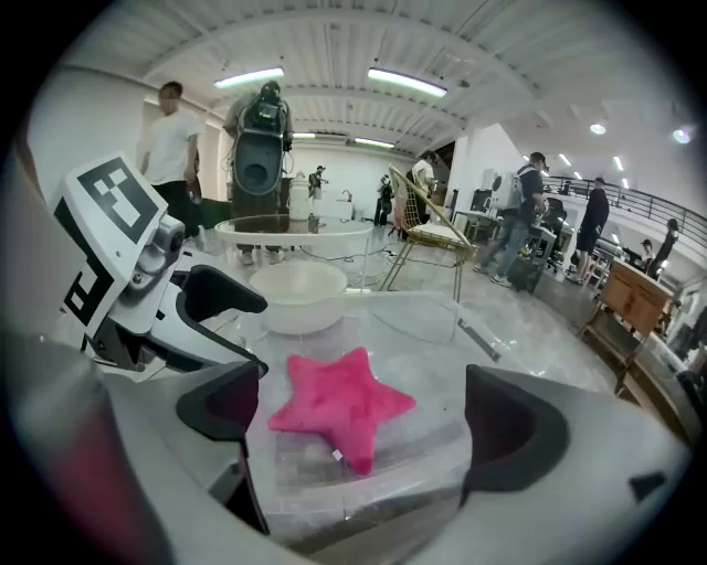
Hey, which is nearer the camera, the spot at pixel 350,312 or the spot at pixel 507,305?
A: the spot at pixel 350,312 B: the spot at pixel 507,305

A

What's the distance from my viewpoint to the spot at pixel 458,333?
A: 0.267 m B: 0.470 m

B

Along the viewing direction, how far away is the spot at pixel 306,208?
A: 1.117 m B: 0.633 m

B

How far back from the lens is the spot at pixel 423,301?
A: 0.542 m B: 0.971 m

A

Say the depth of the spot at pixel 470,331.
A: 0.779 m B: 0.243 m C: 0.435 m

C

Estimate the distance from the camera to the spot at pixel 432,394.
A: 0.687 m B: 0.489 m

B

